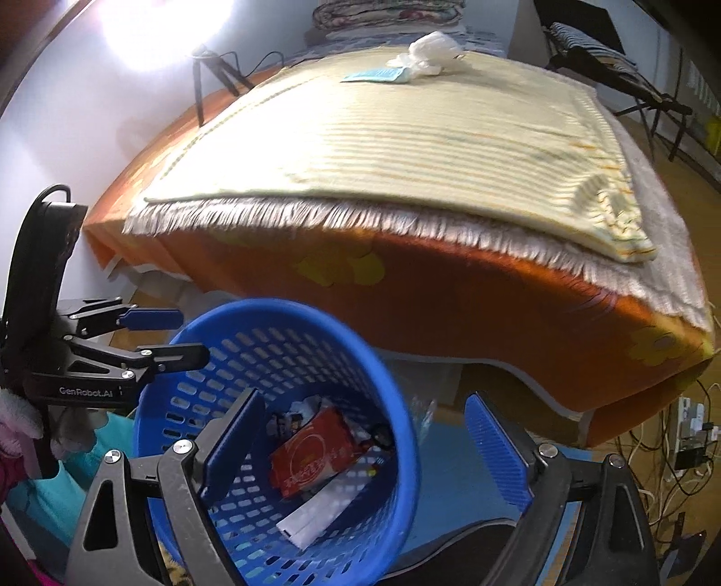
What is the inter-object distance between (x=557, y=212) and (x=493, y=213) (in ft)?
0.153

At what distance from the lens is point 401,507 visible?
12.6cm

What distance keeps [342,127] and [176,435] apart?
347 mm

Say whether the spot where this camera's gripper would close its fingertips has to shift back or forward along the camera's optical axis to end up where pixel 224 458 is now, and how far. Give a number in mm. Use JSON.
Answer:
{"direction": "back", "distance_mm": 58}

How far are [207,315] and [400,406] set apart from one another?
0.579ft

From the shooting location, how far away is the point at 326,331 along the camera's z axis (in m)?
0.188

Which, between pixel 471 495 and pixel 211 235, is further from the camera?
pixel 471 495

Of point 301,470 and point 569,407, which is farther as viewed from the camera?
point 301,470

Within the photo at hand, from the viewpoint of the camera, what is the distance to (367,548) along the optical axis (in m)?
0.159

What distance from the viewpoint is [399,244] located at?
0.507 feet

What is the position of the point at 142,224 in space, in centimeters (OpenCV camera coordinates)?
(-27.5, -11.0, 25.1)

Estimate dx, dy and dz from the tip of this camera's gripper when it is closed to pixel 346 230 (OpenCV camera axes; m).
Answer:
(-0.011, -0.087, 0.033)

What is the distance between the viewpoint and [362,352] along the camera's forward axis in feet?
0.568

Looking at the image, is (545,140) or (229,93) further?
(229,93)

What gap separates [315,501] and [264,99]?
0.555m

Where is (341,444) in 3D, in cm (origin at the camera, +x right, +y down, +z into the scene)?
(-2.6, 16.0, 31.2)

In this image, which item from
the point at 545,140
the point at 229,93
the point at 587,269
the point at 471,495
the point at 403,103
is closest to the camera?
the point at 587,269

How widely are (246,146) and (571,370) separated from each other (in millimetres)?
383

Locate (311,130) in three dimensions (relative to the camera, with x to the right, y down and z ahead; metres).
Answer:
(-0.049, -0.175, 0.221)

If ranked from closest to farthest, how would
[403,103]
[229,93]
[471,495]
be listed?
[403,103]
[471,495]
[229,93]

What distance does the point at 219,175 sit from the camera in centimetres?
22.1

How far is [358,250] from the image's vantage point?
0.560ft

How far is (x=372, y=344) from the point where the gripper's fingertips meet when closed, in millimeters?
185

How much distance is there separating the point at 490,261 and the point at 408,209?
2.27 inches

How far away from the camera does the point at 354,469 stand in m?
0.314

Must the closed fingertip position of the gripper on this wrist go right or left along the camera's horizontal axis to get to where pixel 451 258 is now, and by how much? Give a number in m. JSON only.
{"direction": "right", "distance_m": 0.048}

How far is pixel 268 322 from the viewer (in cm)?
22.3
